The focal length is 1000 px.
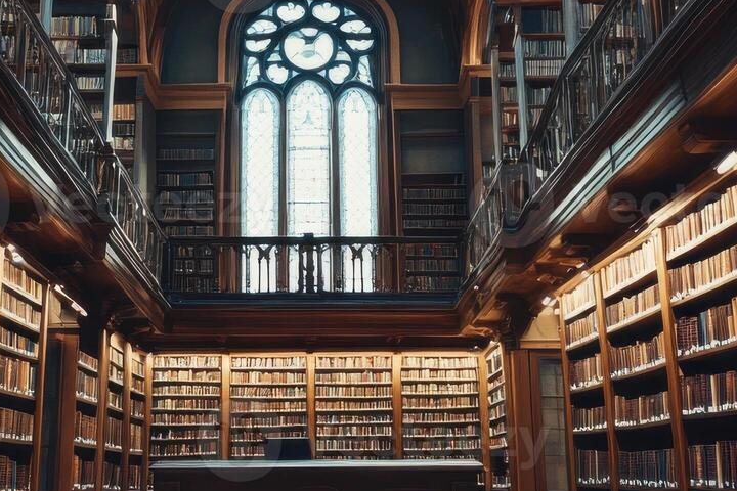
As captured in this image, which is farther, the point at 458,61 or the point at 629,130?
the point at 458,61

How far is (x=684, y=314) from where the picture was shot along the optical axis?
5.90 meters

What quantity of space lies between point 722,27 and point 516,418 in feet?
18.4

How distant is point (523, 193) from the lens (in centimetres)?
807

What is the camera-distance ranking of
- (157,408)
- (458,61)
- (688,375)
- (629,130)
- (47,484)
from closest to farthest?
(629,130) < (688,375) < (47,484) < (157,408) < (458,61)

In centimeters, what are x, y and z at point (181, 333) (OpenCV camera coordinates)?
(-203, 96, 1070)

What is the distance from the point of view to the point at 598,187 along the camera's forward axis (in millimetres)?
5621

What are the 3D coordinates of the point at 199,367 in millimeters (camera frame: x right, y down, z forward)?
(-1890, 1362, 11021)

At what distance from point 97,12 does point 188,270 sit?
4234 millimetres

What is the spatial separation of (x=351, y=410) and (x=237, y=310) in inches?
66.3

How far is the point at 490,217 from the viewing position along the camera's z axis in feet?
30.9

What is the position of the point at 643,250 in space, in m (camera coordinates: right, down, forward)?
(1.72, 0.03, 6.36)

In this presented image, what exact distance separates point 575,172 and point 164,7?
8.94 metres

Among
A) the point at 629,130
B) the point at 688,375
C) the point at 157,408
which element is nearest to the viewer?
the point at 629,130

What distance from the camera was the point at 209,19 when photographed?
546 inches

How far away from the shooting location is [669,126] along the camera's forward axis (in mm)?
4608

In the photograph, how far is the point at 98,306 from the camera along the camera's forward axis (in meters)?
8.32

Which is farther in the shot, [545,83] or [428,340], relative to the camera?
[428,340]

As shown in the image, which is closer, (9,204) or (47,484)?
(9,204)

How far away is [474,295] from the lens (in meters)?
9.62

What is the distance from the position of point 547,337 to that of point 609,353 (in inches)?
89.9

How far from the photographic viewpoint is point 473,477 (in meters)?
4.03

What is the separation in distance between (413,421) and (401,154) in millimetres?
3998
